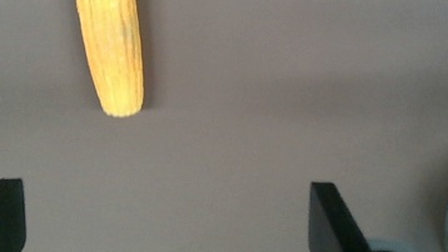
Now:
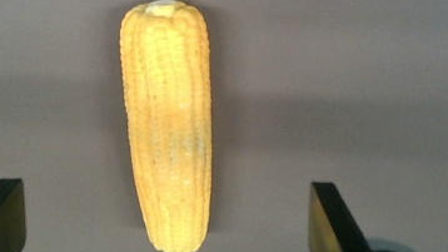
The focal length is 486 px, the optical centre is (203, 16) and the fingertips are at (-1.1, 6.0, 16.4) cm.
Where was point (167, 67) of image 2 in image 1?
out of view
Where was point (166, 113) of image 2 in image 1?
[101, 10]
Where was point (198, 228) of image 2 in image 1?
[133, 95]
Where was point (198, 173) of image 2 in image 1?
[129, 54]
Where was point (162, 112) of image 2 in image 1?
[99, 9]
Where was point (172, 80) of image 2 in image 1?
out of view
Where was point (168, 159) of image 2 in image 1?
[106, 42]
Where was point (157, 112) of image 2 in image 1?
[95, 9]
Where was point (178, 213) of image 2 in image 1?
[117, 82]
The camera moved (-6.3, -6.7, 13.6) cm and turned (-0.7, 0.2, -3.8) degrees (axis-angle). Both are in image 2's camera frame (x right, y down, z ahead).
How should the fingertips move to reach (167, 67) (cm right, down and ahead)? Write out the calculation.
Match in image 1: out of view, so can't triangulate
Depth by eye ~ 25.6 cm
Right of the camera = (x - centre x) * depth / focal length = (167 - 203) * 25.6 / 486 = -1.9 cm
Down from the camera = (y - centre y) * depth / focal length = (67 - 16) * 25.6 / 486 = 2.7 cm
Offset = (right, down, depth) - fingertips = (-1.9, 2.7, 25.6) - (-1.1, 6.0, 16.4) = (-0.8, -3.3, 9.2) cm
Between the fingers? no
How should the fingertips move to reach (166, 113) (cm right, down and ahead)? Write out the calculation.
Match in image 1: (101, 10)
Lens distortion: small
Without the rotation = (101, 10) rotated by (0.7, -0.2, 3.8) degrees = (100, -3)
Shift in y = -3 - 113 = -116 px
Pixels from centre = -3 - 16 = -19 px
Depth = (focal length * move down - pixels from centre * move ahead) / shift = (486 * (-6.7) - (-19) * 13.6) / (-116) = (-3256.2 - (-258.4)) / (-116) = -2997.8 / (-116) = 25.8 cm
Right of the camera = (x - centre x) * depth / focal length = (166 - 203) * 25.8 / 486 = -2.0 cm
Down from the camera = (y - centre y) * depth / focal length = (113 - 16) * 25.8 / 486 = 5.1 cm
Offset = (right, down, depth) - fingertips = (-2.0, 5.1, 25.8) - (-1.1, 6.0, 16.4) = (-0.9, -0.9, 9.4) cm
Between the fingers? no
